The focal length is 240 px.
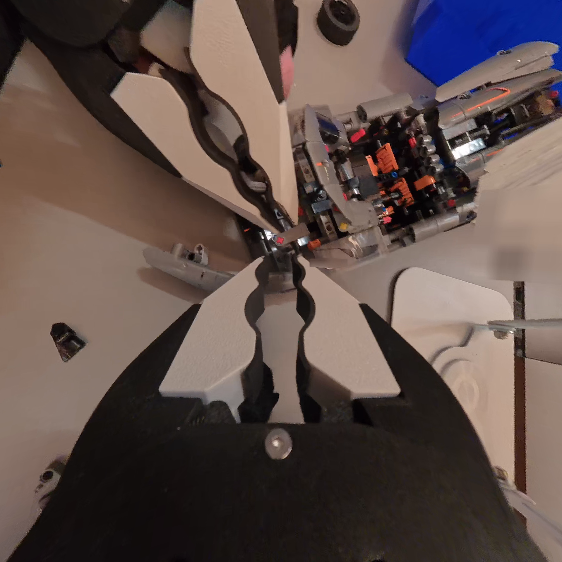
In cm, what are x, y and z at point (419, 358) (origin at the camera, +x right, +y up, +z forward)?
(4.3, -2.4, 7.3)

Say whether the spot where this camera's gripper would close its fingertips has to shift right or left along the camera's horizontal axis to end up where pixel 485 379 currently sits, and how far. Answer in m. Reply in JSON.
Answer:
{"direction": "right", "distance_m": 0.207}

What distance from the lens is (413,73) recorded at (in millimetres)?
278

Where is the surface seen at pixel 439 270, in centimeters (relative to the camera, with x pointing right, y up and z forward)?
(16.9, 1.2, 25.1)

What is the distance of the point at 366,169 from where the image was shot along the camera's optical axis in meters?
0.182

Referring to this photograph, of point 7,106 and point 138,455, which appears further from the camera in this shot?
point 7,106

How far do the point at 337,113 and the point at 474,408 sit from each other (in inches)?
12.63

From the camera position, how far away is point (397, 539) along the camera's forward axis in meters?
0.038

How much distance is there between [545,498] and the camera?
257 millimetres

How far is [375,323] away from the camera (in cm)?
8.5

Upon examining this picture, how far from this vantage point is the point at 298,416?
0.613 ft

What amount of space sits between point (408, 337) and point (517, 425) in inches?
6.96

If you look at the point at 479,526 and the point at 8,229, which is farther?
the point at 8,229

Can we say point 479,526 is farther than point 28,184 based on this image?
No

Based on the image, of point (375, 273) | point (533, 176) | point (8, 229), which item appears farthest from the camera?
point (375, 273)

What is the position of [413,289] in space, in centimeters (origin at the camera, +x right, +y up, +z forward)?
(13.1, -0.8, 23.3)

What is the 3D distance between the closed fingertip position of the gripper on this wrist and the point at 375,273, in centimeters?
11.7

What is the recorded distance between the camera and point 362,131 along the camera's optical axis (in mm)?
180

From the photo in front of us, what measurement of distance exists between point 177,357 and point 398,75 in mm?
364

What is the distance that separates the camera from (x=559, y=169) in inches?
4.53

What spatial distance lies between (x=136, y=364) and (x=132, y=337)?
0.352ft

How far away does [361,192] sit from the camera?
17.2 cm

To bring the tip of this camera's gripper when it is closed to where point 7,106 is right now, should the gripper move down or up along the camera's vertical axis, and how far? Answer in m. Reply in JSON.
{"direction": "up", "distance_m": 0.099}

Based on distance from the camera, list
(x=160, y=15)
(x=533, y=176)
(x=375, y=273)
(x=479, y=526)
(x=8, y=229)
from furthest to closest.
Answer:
(x=375, y=273) → (x=8, y=229) → (x=533, y=176) → (x=160, y=15) → (x=479, y=526)

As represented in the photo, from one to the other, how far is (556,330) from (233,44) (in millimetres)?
451

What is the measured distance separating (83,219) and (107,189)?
0.086 ft

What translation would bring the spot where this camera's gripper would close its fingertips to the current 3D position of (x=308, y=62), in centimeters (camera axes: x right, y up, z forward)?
(2.6, 20.2, 8.1)
